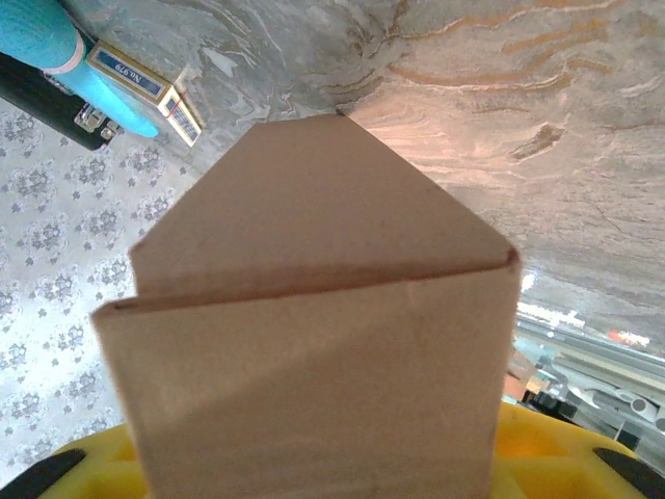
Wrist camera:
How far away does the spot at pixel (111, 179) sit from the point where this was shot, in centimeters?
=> Looks like 68.3 centimeters.
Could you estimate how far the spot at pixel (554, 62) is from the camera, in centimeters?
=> 8.9 centimeters, roughly.
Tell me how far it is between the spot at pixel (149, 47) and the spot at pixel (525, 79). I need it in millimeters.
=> The distance is about 218 millimeters.
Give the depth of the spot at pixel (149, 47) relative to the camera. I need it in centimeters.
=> Estimated at 23.3 centimeters.
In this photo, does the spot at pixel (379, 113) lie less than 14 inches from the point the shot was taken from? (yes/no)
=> yes
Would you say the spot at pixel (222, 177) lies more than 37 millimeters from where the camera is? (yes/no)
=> yes
